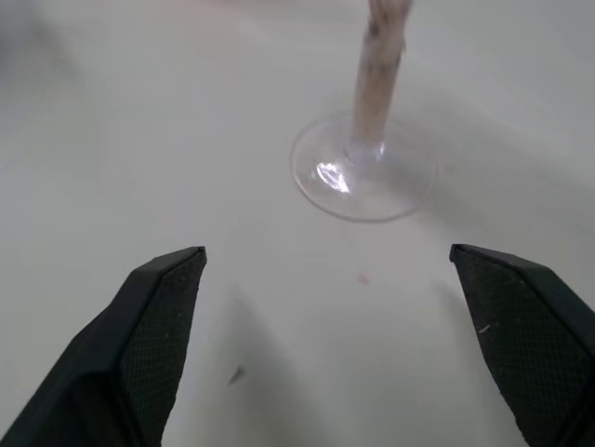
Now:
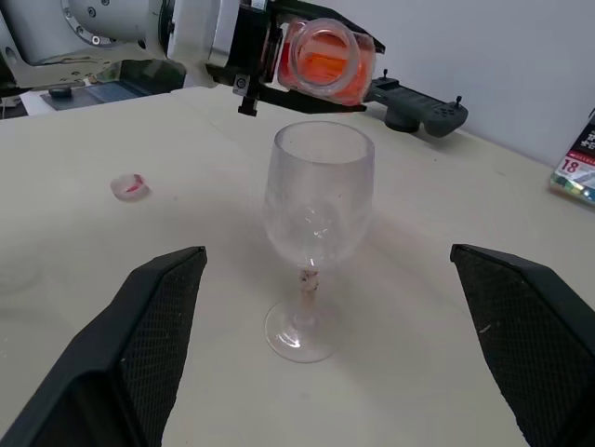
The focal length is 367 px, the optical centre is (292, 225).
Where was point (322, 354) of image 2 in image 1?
[397, 207]
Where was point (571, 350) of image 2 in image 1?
on the gripper
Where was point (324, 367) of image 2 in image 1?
[402, 230]
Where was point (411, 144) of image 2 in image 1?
out of view
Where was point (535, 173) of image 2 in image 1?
out of view
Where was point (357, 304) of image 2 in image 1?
[465, 125]
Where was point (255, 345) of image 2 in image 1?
[272, 189]
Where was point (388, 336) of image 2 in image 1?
[527, 181]
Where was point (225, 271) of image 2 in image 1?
[229, 73]
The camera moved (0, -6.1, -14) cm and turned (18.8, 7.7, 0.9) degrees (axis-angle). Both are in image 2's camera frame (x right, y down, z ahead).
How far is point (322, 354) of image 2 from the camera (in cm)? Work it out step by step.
Same point in image 1: (397, 207)
Lens distortion: small
Without the rotation = (397, 207) rotated by (-18.8, -7.7, -0.9) degrees = (348, 328)
Disparity in x = 348 - 322 = 26 px
Pixels from centre = 348 - 292 = 56 px
Depth = (focal length * move right - pixels from centre * move ahead) / disparity = (367 * 0 - 56 * (-14)) / 26 = (0 - (-784)) / 26 = 784 / 26 = 30.2 cm
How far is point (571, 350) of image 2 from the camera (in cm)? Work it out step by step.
Same point in image 1: it moves with the camera, so can't triangulate
Estimated depth: about 6.2 cm
